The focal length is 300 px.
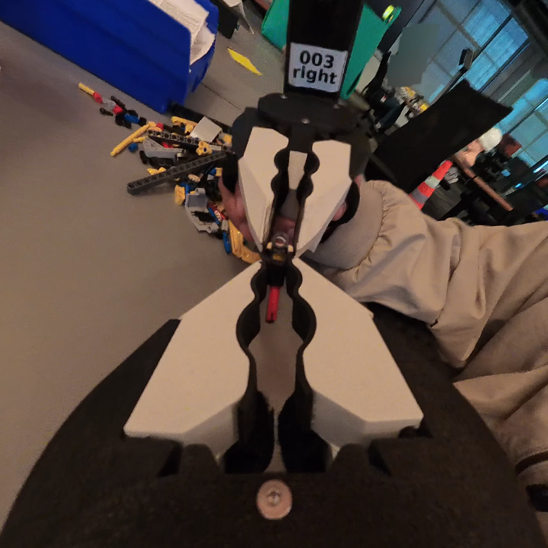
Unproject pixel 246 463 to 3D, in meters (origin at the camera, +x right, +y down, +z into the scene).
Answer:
(-0.017, 0.120, 0.185)

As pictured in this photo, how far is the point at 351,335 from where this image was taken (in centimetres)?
8.8

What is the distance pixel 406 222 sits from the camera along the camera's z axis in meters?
0.371

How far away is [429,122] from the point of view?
49.42 inches

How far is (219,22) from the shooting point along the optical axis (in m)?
0.837

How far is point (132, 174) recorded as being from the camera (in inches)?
11.87

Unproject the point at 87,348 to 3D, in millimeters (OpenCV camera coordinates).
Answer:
(-111, 46, 181)

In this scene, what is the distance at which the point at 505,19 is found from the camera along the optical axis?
509.9cm

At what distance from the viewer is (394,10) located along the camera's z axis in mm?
1138

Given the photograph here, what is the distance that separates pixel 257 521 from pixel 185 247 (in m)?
0.252

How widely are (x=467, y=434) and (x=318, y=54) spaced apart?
236mm

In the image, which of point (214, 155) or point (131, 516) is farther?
point (214, 155)

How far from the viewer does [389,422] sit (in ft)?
0.208

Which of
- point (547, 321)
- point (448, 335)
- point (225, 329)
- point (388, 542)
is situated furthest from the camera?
point (448, 335)

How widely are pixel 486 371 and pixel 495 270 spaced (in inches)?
5.03

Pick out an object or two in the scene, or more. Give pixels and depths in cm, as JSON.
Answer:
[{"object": "grey table", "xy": [18, 241], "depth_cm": 20.1}, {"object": "blue bin", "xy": [84, 7], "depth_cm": 32.8}, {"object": "small brick assembly", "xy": [274, 282], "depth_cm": 13.7}]

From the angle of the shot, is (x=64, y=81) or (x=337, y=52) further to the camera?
(x=64, y=81)

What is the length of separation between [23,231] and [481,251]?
1.583 feet
